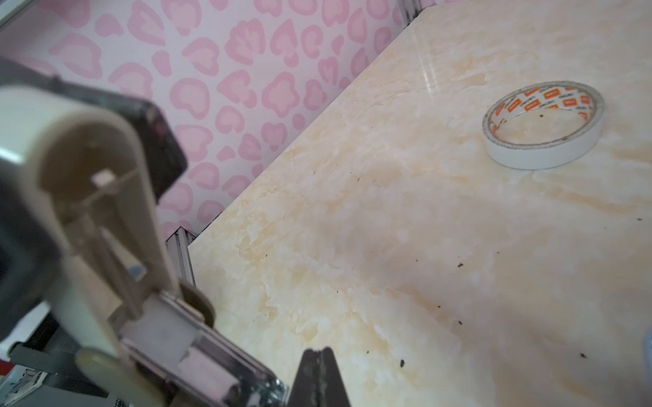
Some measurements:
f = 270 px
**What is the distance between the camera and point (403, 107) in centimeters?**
43.2 centimeters.

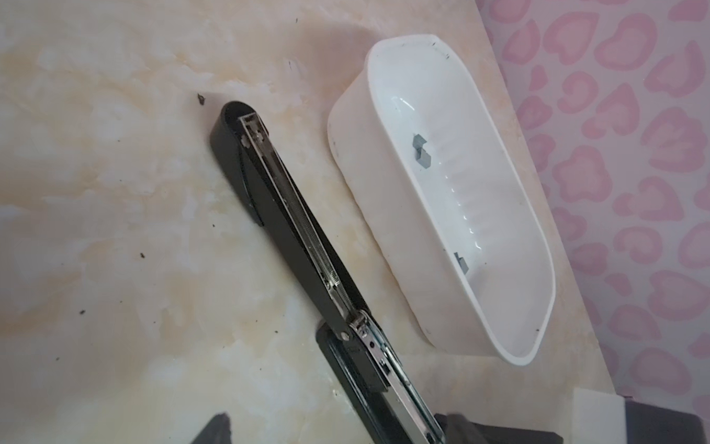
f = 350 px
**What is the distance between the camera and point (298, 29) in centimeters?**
29.7 centimeters.

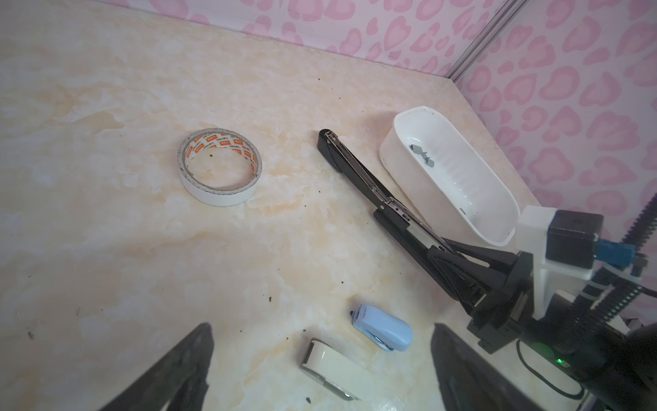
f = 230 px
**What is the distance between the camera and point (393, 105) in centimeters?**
52.3 centimeters.

